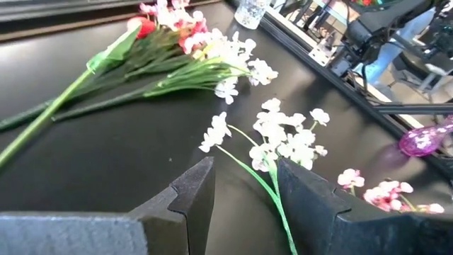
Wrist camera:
Were this image turned on its side clockwise, would the red tulip at (x=148, y=25) be shown above or below the stem at (x=37, y=124)? -> below
To centre the red tulip at (x=148, y=25) in the photo, should the camera be panned left or right? -> left
With two side-by-side cameras at this spot, which would have the bigger pixel offset between views: the stem at (x=37, y=124) or the red tulip at (x=148, y=25)? -> the stem
If a horizontal line swept down the image from its top edge, which would it touch first, the red tulip at (x=148, y=25) or the stem at (x=37, y=124)? -> the red tulip
Which way should the camera turn, right or left, for the stem at (x=37, y=124) to still be visible after whatever is at the centre of the current view has left the frame? -> left
Turn the image a quarter turn anticlockwise: which of the red tulip at (x=148, y=25) or the stem at (x=37, y=124) is then nearer the left-hand edge? -> the red tulip
